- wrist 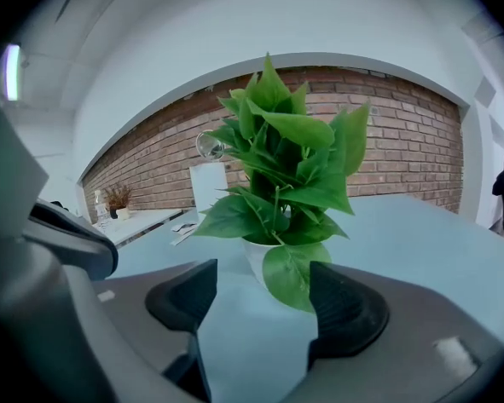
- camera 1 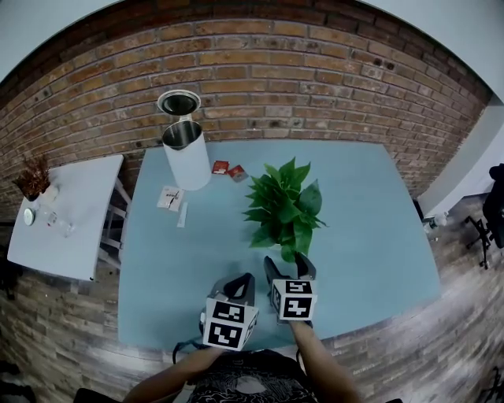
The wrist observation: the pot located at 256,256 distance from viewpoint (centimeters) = 14.0
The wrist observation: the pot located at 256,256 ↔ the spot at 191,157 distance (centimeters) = 72.5
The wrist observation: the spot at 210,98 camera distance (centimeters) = 57.5
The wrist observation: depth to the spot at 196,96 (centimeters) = 58.7
